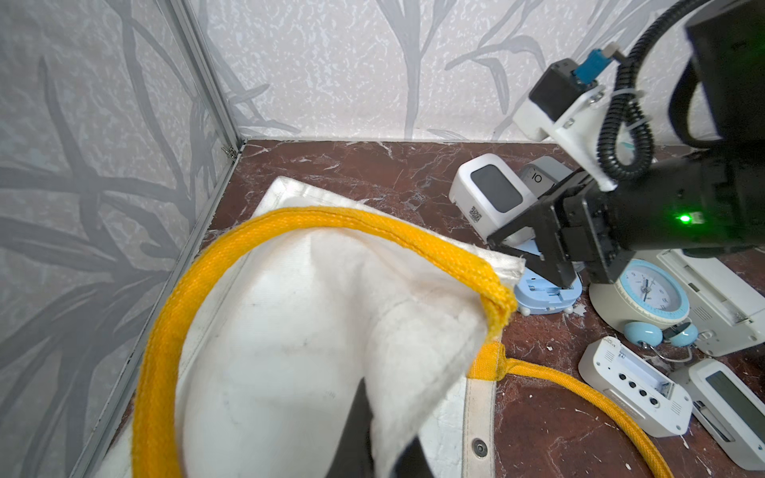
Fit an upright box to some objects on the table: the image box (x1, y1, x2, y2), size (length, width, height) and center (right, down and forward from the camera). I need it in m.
- white rectangular device: [578, 336, 692, 437]; [0.097, 0.064, 0.032]; [0.270, 0.151, 0.300] m

